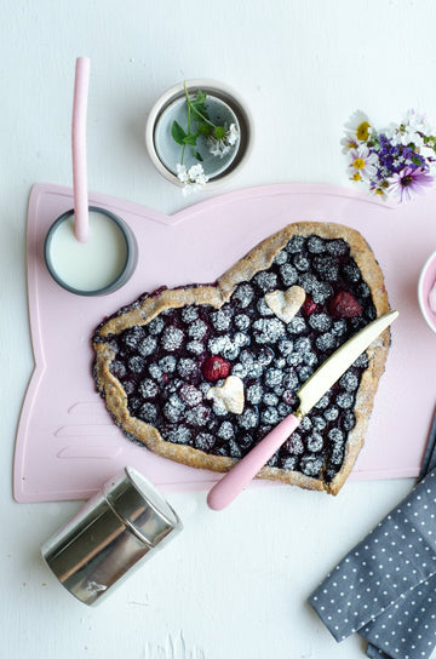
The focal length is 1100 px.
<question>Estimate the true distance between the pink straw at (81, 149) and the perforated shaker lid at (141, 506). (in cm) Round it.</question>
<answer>30 cm</answer>
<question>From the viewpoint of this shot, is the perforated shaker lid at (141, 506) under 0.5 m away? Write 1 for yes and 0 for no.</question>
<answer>0</answer>
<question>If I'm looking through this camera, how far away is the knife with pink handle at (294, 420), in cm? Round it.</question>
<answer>94 cm</answer>
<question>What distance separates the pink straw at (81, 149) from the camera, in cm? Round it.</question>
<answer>88 cm</answer>
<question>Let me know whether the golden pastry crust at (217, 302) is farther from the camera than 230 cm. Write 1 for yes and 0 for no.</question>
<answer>0</answer>
